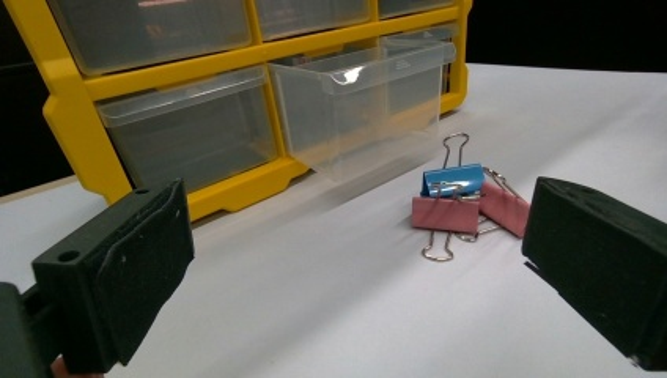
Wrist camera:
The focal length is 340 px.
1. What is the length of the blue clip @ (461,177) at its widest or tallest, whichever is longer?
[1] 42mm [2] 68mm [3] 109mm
[1] 42mm
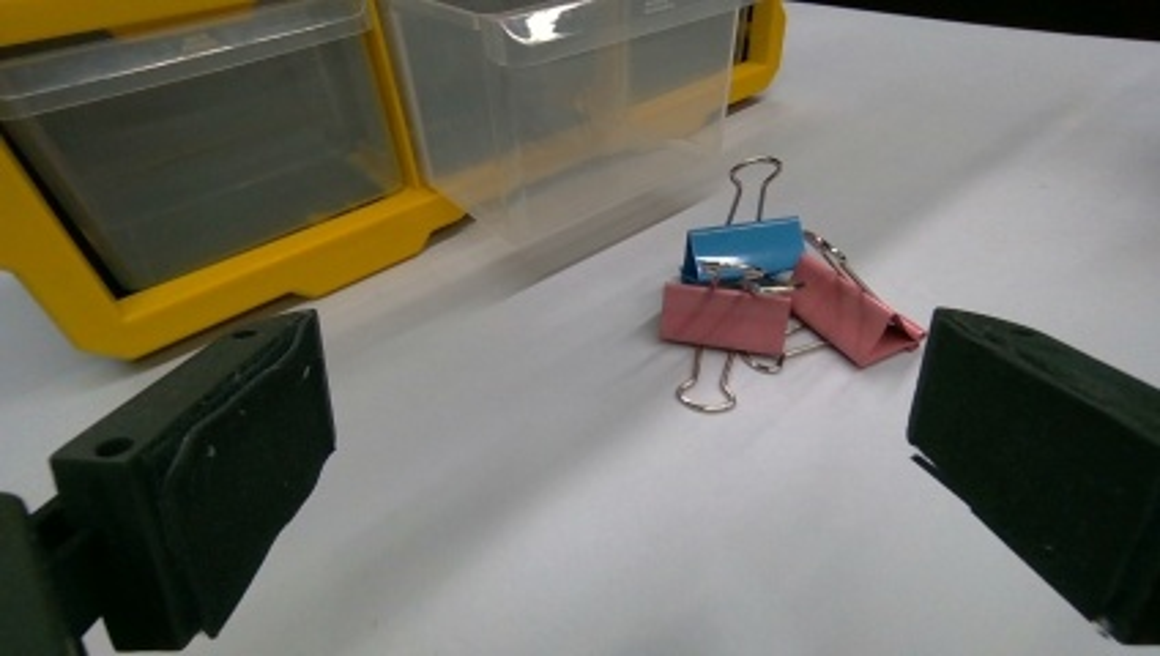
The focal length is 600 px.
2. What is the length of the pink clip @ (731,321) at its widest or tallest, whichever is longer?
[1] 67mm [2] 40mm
[2] 40mm
